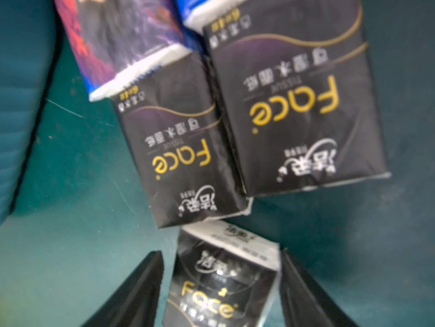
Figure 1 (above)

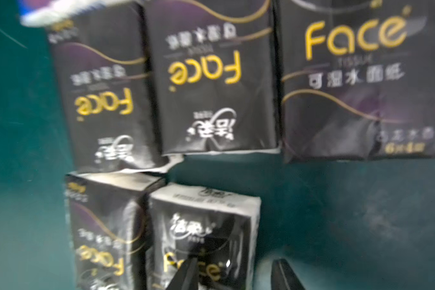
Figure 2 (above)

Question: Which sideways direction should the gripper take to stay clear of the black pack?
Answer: left

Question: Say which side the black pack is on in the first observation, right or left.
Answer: right

